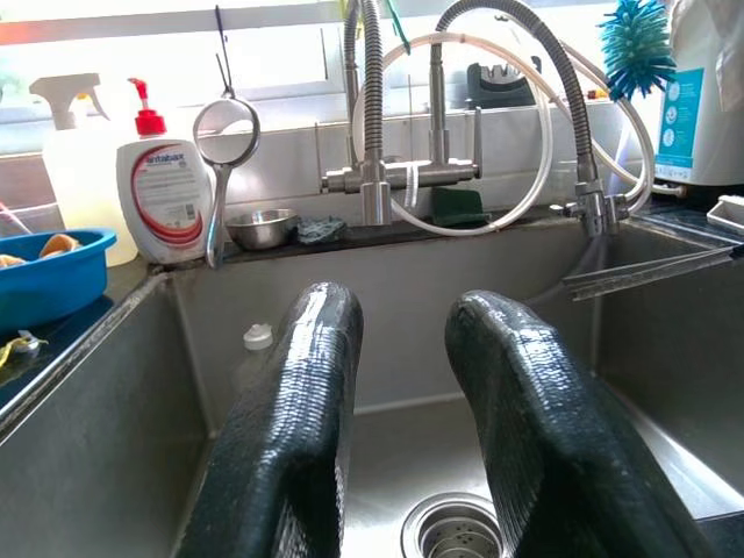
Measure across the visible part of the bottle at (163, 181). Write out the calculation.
Physical size ~ 15.8 cm
Endpoints: (156, 112), (172, 262)
Size in pixels = sqrt((172 - 156)**2 + (262 - 112)**2) = 151 px
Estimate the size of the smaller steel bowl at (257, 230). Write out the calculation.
Physical size ~ 7.5 cm
Endpoints: (229, 233), (296, 226)
Size in pixels = sqrt((296 - 229)**2 + (233 - 226)**2) = 67 px
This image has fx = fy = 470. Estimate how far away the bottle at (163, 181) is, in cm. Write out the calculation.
Distance from the camera = focal length * physical size / size in pixels = 470 * 15.8 / 151 = 49.2 cm
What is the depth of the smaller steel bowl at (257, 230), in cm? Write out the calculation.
Distance from the camera = focal length * physical size / size in pixels = 470 * 7.5 / 67 = 52.6 cm
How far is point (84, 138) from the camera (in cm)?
48.1
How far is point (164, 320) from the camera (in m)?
0.475
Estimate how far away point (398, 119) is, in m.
0.546
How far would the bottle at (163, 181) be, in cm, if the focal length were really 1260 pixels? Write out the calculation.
Distance from the camera = focal length * physical size / size in pixels = 1260 * 15.8 / 151 = 131.8 cm
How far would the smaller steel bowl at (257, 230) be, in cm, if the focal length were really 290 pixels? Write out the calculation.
Distance from the camera = focal length * physical size / size in pixels = 290 * 7.5 / 67 = 32.5 cm
